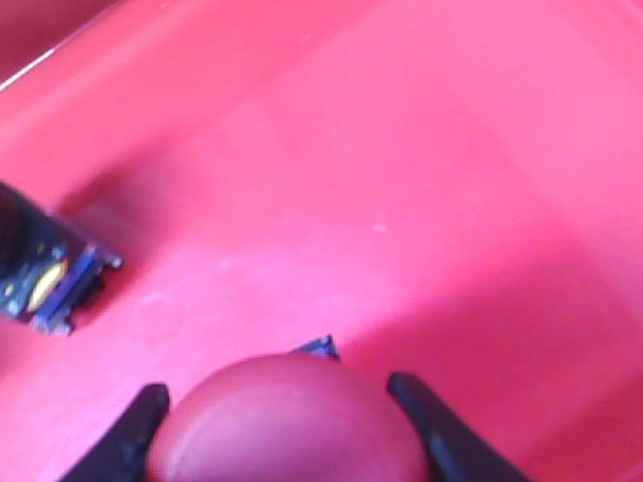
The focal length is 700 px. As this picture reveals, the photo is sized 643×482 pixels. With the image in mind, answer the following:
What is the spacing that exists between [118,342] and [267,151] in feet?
0.247

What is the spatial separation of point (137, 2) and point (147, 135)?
0.164ft

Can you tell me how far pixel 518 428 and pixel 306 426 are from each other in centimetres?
12.0

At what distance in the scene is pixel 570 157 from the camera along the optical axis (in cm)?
20.6

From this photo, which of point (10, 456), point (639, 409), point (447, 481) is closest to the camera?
point (447, 481)

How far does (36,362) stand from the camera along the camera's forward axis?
0.216 metres

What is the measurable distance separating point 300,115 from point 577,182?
0.275 ft

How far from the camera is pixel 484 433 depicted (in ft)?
0.624

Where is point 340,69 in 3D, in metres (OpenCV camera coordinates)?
(0.006, -0.054, 0.226)

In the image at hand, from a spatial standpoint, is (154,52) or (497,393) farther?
(154,52)

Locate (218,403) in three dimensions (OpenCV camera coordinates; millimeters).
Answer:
(-13, 20, 87)

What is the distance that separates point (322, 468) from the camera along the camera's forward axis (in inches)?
3.28

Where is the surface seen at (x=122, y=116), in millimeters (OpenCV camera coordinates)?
(-67, -42, 233)

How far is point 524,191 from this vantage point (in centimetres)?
20.6

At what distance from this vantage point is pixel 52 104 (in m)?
0.239

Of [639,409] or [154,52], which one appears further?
[154,52]

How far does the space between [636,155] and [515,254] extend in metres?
0.042

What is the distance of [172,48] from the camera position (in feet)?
0.778

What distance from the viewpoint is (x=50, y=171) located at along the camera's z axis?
23.2cm

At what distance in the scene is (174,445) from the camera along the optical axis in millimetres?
85

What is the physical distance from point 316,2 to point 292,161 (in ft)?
0.183

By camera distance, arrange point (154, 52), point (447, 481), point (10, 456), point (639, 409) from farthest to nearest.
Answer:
point (154, 52) → point (10, 456) → point (639, 409) → point (447, 481)
